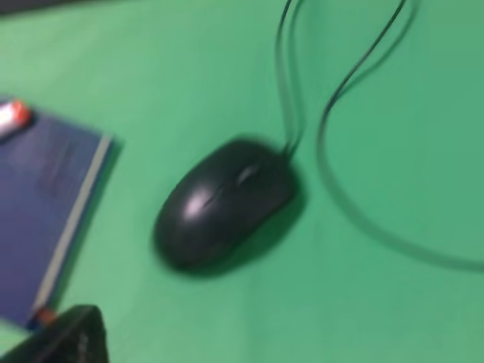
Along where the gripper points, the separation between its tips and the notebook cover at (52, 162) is 30.0cm.
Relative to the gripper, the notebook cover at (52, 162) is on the left.
